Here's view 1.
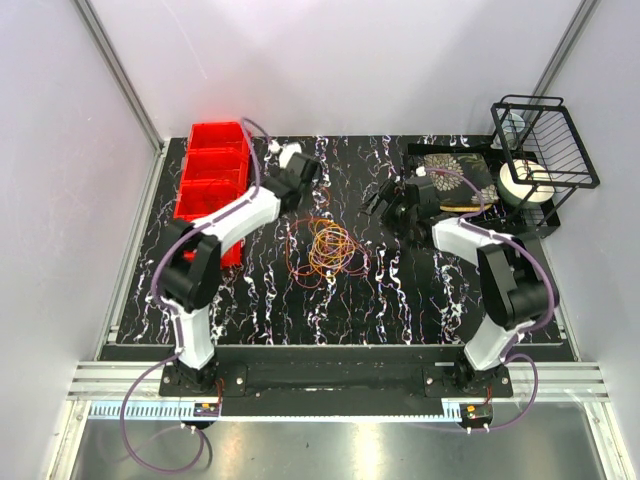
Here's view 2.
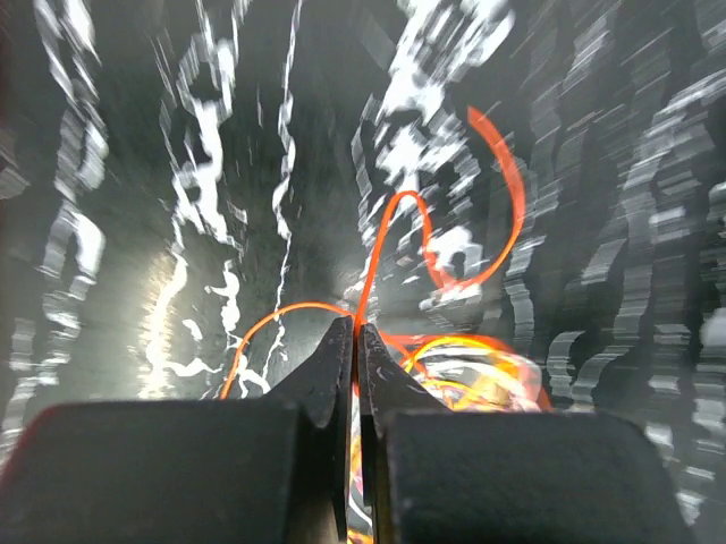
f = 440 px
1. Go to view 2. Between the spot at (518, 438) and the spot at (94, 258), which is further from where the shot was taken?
The spot at (94, 258)
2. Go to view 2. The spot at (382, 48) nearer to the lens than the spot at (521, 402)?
Yes
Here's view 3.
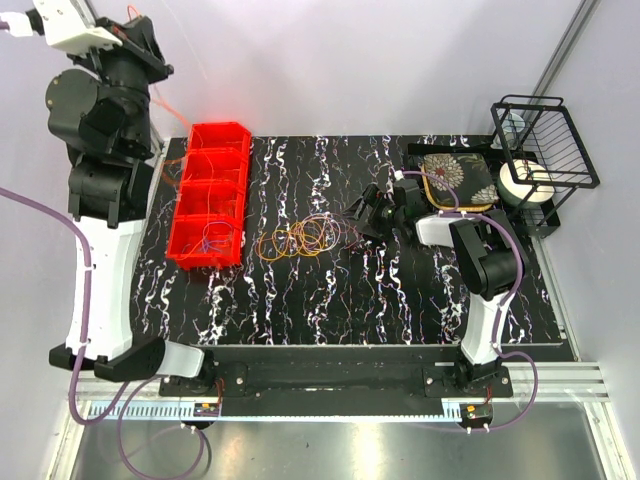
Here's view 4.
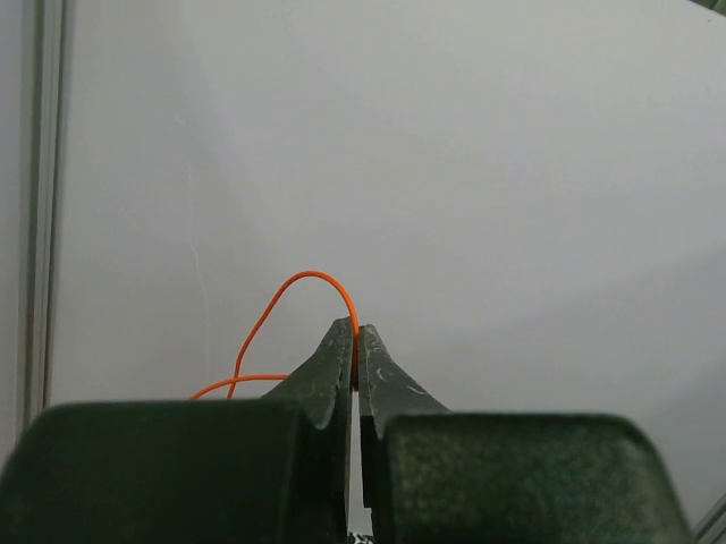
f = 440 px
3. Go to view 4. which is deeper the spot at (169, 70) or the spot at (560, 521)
The spot at (169, 70)
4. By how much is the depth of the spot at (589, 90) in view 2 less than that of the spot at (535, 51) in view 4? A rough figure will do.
10 inches
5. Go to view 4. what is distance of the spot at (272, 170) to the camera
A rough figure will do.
Roughly 21 inches
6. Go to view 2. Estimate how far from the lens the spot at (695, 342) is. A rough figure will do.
Roughly 11 inches
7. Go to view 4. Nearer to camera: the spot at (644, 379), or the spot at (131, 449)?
The spot at (131, 449)
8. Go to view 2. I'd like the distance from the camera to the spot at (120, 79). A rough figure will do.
Roughly 8 inches
